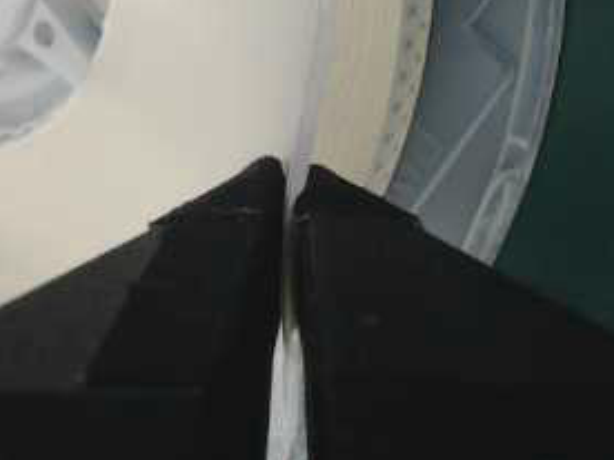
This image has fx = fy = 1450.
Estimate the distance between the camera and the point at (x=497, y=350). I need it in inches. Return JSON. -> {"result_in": 3.7}
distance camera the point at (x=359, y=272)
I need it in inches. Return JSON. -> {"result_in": 4.4}
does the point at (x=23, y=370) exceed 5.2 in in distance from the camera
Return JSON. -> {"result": false}
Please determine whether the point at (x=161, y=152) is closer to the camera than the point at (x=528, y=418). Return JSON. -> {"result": false}
